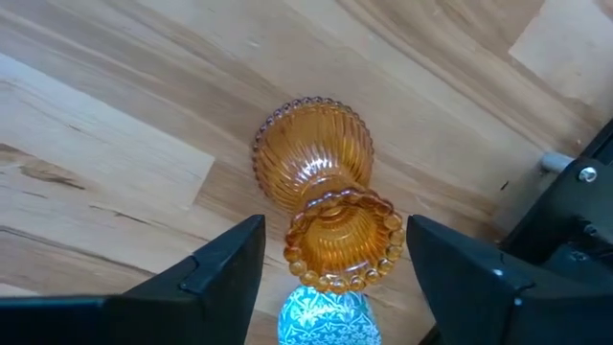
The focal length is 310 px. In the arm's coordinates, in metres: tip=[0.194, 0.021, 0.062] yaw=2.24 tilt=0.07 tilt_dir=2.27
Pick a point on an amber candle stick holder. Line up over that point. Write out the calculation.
Amber candle stick holder: at (313, 151)
Where the gripper would land: (341, 226)
Error right in the image ≈ -0.005 m
Error up in the image ≈ 0.013 m
Image right, in the arm's axes = (cos(yaw), sin(yaw)) = (cos(2.24), sin(2.24)) = (-0.620, 0.784)
Image up, in the arm's axes = (-sin(yaw), cos(yaw)) = (-0.784, -0.620)
Move = error right × image right + error up × image up = -0.005 × (-0.620, 0.784) + 0.013 × (-0.784, -0.620) = (-0.007, -0.012) m
Goal = tip + move = (0.194, 0.021) + (-0.007, -0.012) = (0.187, 0.009) m
Length of the move = √((-0.007)² + (-0.012)²) = 0.014 m
Already lined up (within 0.02 m)? 0.014 < 0.02, so yes
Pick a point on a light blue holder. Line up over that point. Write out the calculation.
Light blue holder: at (324, 319)
Where the gripper would land: (341, 226)
Error right in the image ≈ 0.001 m
Error up in the image ≈ -0.085 m
Image right, in the arm's axes = (cos(yaw), sin(yaw)) = (cos(2.24), sin(2.24)) = (-0.620, 0.784)
Image up, in the arm's axes = (-sin(yaw), cos(yaw)) = (-0.784, -0.620)
Move = error right × image right + error up × image up = 0.001 × (-0.620, 0.784) + (-0.085) × (-0.784, -0.620) = (0.066, 0.053) m
Goal = tip + move = (0.194, 0.021) + (0.066, 0.053) = (0.260, 0.074) m
Length of the move = √(0.066² + 0.053²) = 0.085 m
Already lined up (within 0.02 m)? 0.085 ≥ 0.02, so no
